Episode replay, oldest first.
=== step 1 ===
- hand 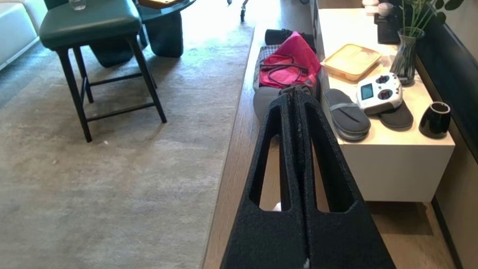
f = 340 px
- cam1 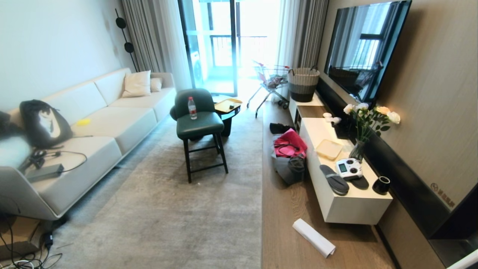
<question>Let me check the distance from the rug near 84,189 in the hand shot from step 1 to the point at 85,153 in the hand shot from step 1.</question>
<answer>0.24 metres</answer>
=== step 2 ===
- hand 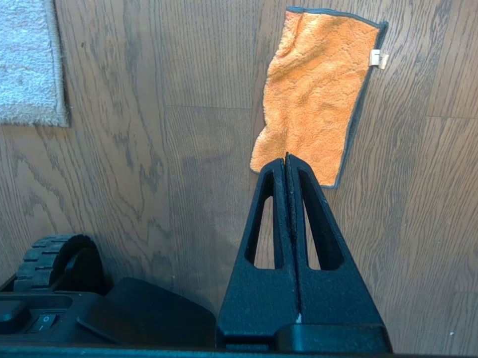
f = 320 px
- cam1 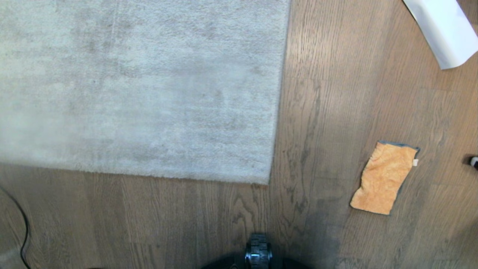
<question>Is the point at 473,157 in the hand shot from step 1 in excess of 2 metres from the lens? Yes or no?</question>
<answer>no</answer>
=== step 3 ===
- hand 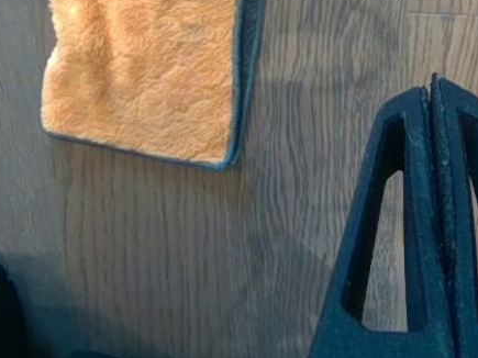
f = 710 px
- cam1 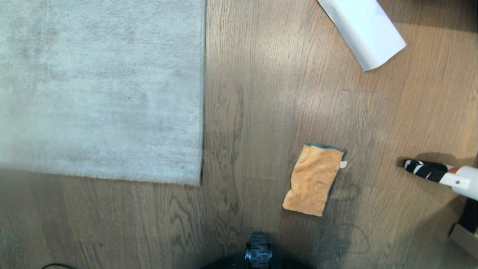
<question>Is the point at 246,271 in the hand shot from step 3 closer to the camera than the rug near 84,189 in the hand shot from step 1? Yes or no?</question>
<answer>yes</answer>
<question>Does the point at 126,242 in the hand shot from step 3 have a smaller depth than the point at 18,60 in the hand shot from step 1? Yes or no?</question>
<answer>yes</answer>
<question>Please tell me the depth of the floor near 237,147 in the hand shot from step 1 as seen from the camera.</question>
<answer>1.70 metres</answer>
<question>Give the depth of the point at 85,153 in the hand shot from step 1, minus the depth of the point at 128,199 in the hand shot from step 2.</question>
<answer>1.22 metres</answer>
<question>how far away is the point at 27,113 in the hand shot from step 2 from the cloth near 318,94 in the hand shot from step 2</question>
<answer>0.42 metres</answer>
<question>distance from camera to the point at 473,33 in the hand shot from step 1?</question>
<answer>1.02 metres</answer>
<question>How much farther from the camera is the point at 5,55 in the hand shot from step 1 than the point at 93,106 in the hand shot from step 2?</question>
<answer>1.78 metres</answer>
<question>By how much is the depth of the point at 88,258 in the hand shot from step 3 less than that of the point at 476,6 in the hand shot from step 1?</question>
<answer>0.42 metres</answer>
